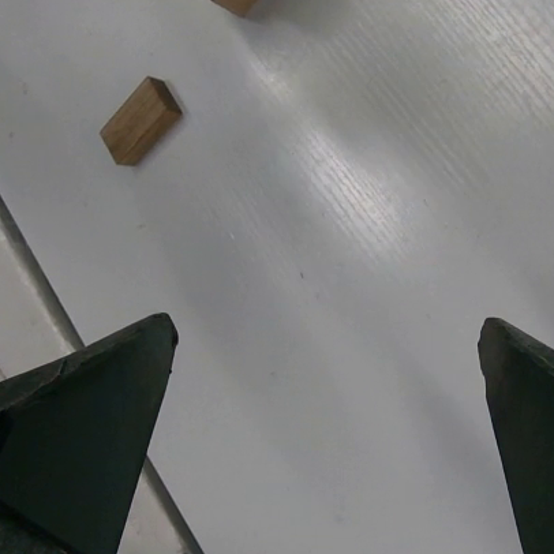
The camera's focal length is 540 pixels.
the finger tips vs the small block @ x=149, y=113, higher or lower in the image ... lower
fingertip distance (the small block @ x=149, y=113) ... 27cm
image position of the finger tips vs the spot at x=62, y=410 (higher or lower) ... higher
